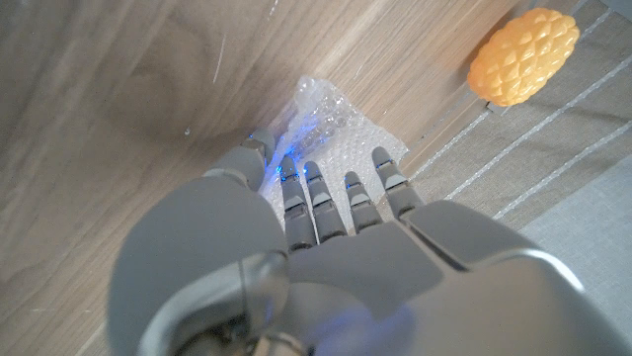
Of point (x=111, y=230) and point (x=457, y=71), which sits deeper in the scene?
point (x=457, y=71)

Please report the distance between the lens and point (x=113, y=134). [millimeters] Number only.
90

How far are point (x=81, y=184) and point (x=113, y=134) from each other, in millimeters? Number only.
27

